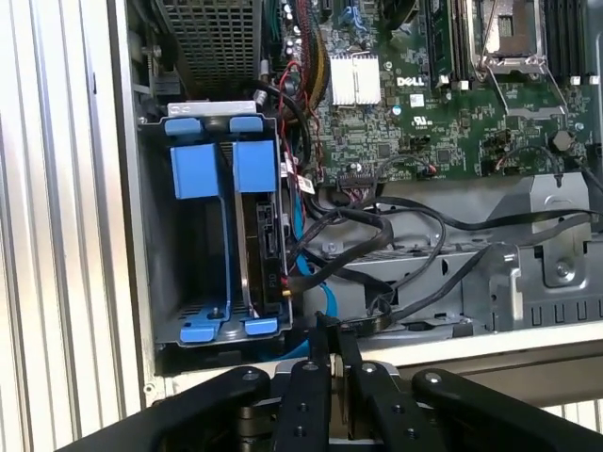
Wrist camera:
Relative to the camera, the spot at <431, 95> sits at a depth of 34.5 centimetres.
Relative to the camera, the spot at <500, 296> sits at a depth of 21.8 centimetres.
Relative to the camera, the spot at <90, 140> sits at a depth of 32.7 centimetres.
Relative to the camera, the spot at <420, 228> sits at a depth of 35.6 centimetres.
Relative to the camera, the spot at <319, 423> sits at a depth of 7.9 centimetres.
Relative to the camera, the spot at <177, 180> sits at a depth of 18.4 centimetres.
